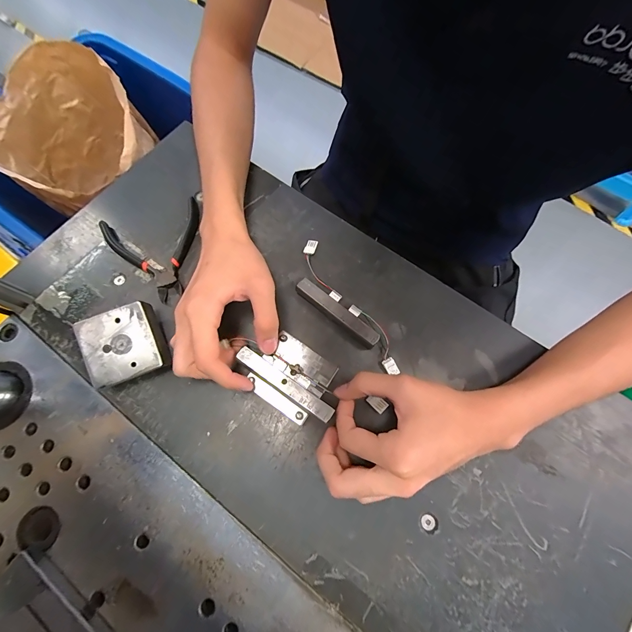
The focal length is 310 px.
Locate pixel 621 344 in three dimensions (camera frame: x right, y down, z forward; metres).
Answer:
(0.260, 0.024, 0.260)

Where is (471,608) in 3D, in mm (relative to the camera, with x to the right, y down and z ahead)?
(123, 232, 243)

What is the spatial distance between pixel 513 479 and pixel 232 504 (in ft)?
0.82

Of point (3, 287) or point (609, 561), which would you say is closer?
point (609, 561)

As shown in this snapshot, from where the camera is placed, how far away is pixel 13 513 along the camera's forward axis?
266mm

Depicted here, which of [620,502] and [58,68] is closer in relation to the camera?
[620,502]

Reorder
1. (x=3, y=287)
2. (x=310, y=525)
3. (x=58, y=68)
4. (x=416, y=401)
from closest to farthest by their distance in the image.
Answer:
(x=416, y=401) → (x=310, y=525) → (x=3, y=287) → (x=58, y=68)

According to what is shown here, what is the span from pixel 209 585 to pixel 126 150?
25.98 inches

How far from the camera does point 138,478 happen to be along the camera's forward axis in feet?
0.89

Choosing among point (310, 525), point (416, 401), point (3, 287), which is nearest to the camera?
point (416, 401)

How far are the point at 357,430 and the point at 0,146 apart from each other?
910mm

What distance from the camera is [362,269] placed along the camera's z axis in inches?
13.29

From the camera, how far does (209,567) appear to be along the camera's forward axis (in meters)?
0.25

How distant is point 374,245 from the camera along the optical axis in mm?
346

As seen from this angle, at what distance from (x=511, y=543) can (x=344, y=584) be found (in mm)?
144

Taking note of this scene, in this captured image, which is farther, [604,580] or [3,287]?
[3,287]

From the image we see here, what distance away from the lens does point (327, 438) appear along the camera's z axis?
25.4 centimetres

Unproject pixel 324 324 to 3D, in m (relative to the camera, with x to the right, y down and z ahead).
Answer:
(0.008, 0.009, 0.317)

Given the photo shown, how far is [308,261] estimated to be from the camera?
332 millimetres

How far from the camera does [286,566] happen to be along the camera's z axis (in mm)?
250

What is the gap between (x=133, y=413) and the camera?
11.38 inches

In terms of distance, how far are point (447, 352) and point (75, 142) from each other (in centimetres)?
105.2

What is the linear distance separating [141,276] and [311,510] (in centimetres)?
28.9
